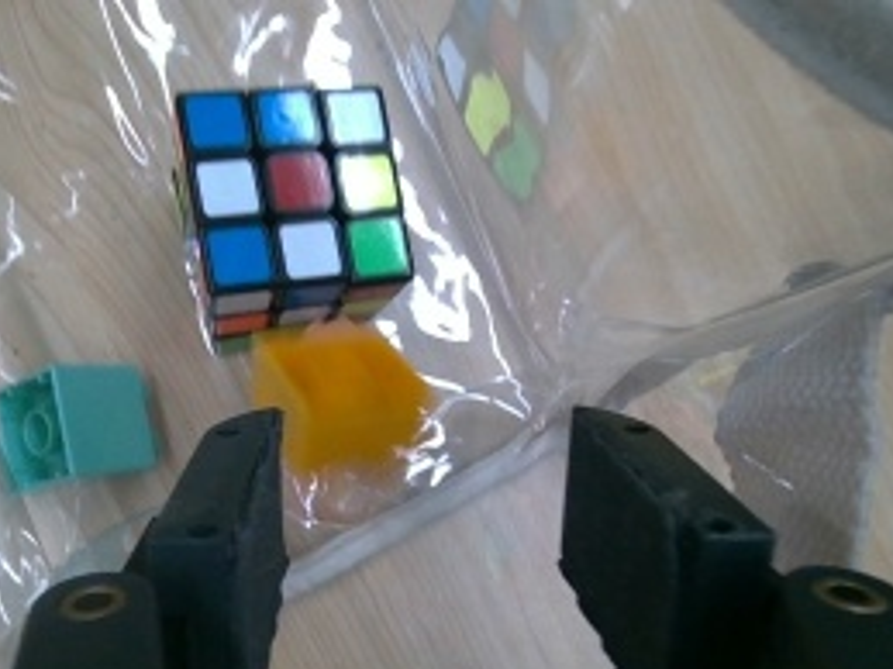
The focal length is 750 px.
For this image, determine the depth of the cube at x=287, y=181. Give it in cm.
20 cm

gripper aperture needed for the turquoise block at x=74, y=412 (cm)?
4 cm

